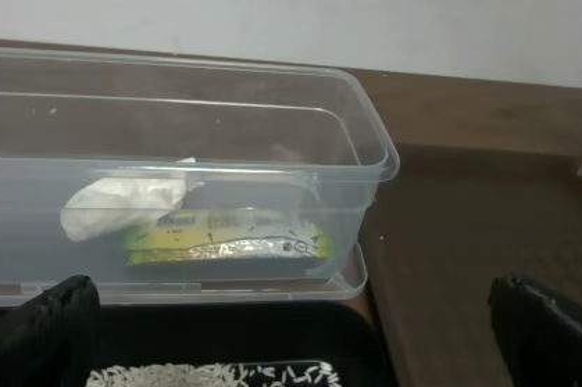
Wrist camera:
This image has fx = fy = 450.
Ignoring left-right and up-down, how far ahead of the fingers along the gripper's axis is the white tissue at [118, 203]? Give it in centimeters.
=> 13.4 centimeters or so.
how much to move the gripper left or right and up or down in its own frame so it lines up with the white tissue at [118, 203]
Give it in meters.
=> Shift 0.094 meters left and 0.067 meters down.
